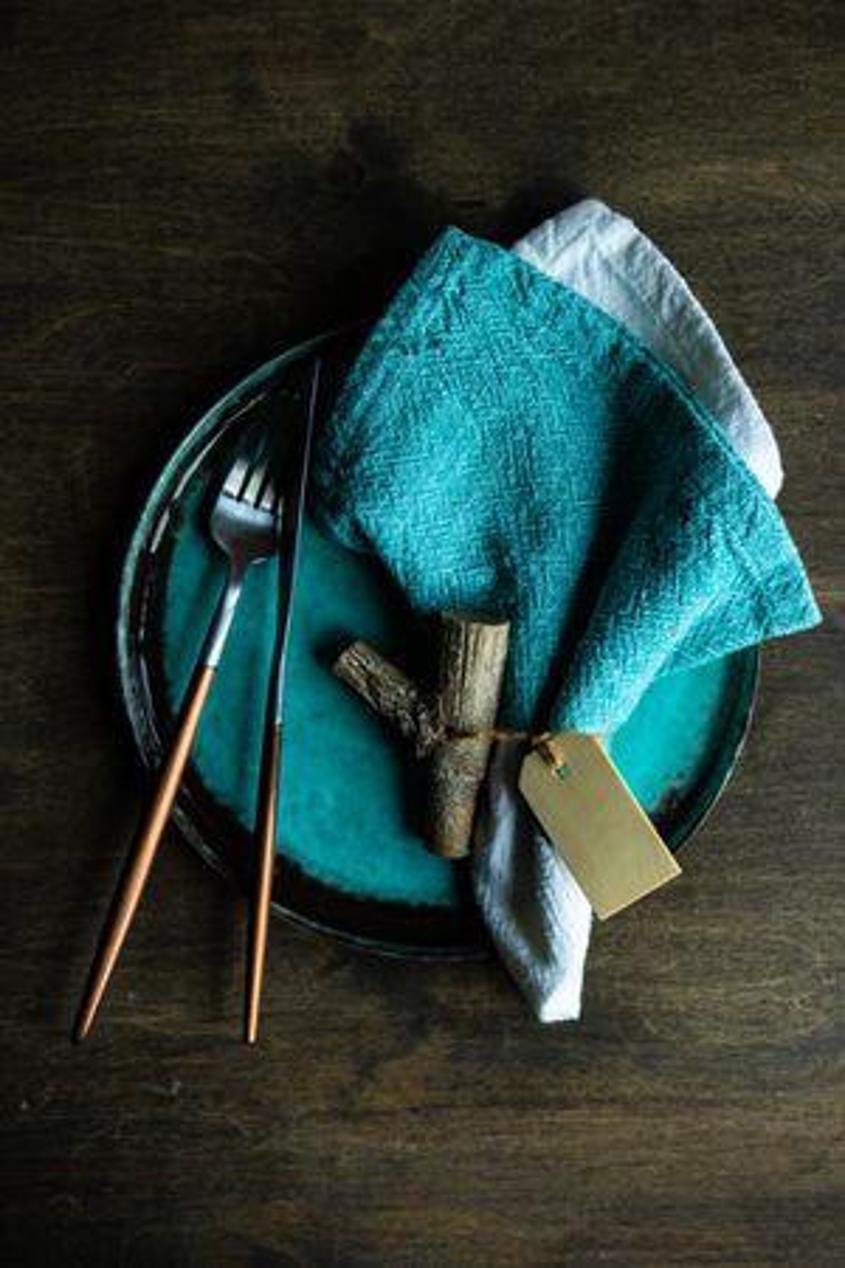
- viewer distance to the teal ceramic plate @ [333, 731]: 67.5 centimetres.
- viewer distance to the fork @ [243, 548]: 66.1 centimetres.
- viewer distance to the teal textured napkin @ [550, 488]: 64.9 centimetres.
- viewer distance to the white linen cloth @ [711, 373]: 64.9 centimetres.
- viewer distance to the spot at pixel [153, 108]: 68.0 centimetres.
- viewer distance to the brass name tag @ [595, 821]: 64.0 centimetres.
